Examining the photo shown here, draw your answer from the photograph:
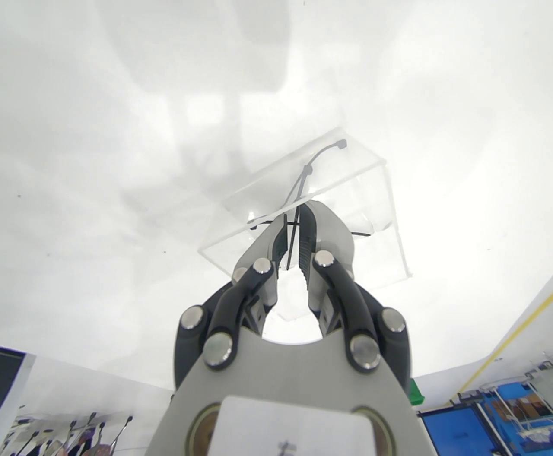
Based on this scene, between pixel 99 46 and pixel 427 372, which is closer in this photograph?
pixel 99 46

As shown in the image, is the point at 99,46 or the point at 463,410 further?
the point at 463,410

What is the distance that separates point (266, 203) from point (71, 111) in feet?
0.336

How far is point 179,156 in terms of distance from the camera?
10.7cm

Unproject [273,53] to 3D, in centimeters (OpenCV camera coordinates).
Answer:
(-0.9, -7.1, 8.6)

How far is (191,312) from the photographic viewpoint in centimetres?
7.0

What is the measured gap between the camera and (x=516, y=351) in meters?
2.561

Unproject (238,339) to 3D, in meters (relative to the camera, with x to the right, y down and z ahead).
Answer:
(-0.017, 0.040, 0.061)

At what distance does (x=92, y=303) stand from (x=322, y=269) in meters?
0.218

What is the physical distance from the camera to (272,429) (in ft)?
0.144

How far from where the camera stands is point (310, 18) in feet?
0.265

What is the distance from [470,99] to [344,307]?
131 millimetres

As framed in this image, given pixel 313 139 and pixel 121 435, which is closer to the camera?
pixel 313 139

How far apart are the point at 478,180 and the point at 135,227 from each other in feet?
0.800

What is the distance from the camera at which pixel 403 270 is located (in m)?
0.198

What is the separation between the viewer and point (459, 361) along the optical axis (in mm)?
420

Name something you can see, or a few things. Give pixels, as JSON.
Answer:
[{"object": "clear block", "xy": [345, 172]}, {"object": "black zip tie", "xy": [303, 180]}]

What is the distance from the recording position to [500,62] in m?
0.098
